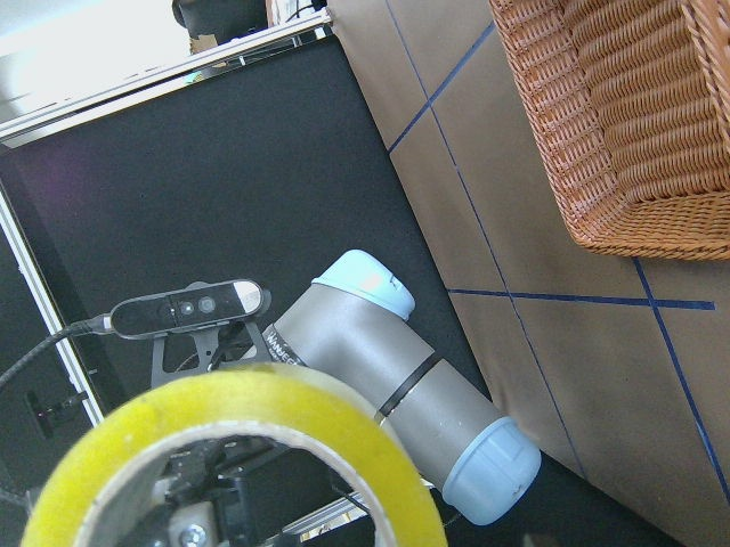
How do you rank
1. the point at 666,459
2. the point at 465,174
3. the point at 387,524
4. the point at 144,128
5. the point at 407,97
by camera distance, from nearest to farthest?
the point at 387,524 → the point at 666,459 → the point at 465,174 → the point at 407,97 → the point at 144,128

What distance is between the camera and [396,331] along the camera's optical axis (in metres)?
0.469

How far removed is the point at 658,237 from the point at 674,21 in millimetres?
183

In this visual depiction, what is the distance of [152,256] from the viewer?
1322 mm

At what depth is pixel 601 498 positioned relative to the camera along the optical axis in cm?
95.1

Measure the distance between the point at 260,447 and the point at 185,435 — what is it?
0.189ft

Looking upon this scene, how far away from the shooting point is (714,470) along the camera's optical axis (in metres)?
0.633

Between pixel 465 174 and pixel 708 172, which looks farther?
pixel 465 174

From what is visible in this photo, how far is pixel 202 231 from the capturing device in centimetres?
134.0

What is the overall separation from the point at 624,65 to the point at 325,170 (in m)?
0.951

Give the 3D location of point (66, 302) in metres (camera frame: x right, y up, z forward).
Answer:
(-0.736, -0.076, 1.293)

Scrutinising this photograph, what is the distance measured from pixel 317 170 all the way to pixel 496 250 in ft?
1.929

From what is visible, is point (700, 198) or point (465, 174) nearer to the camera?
point (700, 198)

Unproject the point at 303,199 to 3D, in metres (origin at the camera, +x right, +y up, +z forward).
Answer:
(-0.163, 0.187, 1.374)

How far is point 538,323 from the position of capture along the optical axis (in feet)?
3.067

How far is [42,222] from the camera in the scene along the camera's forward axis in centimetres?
129.0

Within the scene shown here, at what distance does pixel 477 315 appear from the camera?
48.76 inches

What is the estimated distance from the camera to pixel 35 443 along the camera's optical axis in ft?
4.010

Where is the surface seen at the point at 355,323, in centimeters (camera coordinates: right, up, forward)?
(-1.0, -4.5, 45.9)

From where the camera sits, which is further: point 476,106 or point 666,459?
point 476,106

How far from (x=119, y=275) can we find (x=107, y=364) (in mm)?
219

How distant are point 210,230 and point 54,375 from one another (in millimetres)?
495

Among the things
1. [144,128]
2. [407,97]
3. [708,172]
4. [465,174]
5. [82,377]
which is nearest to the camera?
[708,172]
